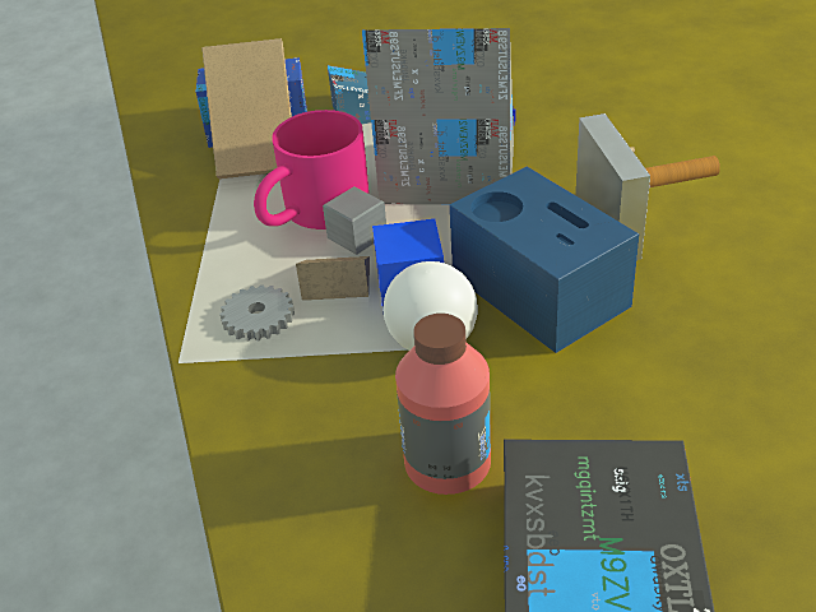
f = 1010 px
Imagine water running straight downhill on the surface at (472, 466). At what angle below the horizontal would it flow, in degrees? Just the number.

90

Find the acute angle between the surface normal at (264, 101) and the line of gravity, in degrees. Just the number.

46

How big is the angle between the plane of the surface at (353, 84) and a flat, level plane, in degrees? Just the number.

19

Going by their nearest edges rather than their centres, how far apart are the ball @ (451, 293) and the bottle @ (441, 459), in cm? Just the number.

5.0

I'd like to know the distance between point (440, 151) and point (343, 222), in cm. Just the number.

10.2

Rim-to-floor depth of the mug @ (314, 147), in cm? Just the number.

6.5

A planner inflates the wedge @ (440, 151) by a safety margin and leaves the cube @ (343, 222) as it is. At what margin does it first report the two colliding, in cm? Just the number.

2.8

